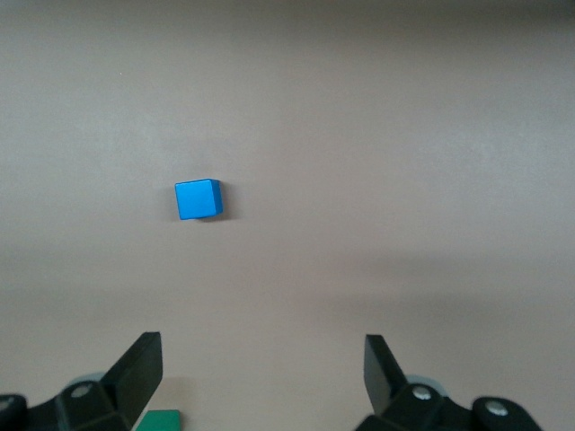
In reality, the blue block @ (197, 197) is 6 cm wide.
